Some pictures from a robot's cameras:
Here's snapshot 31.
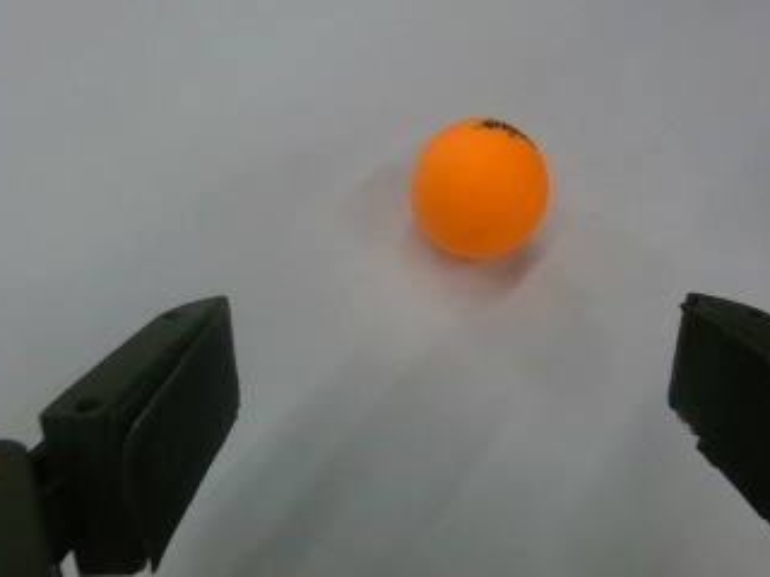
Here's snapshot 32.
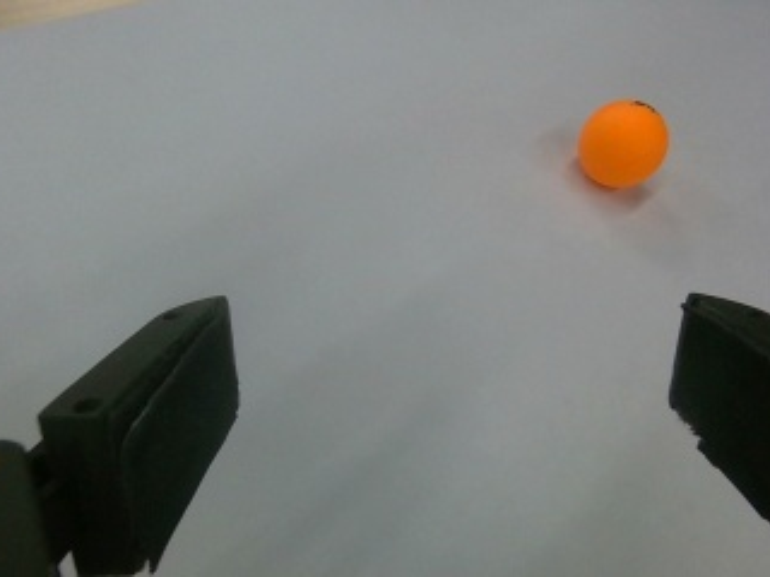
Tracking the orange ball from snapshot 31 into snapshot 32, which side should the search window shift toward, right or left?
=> right
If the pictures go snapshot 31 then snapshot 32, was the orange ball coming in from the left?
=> yes
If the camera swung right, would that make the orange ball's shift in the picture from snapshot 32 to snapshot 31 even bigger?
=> yes
